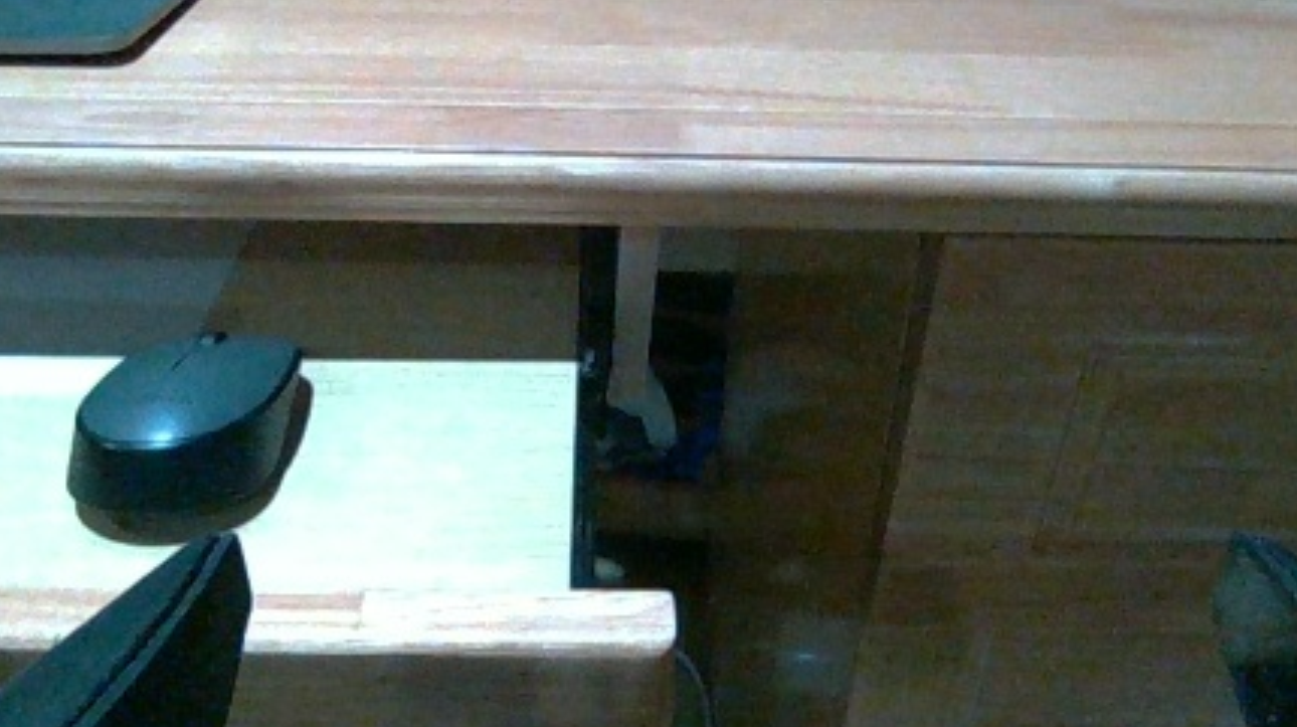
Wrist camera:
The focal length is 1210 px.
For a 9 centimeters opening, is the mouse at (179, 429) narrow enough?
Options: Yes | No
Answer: Yes
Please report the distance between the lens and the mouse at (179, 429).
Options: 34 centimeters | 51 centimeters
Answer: 34 centimeters
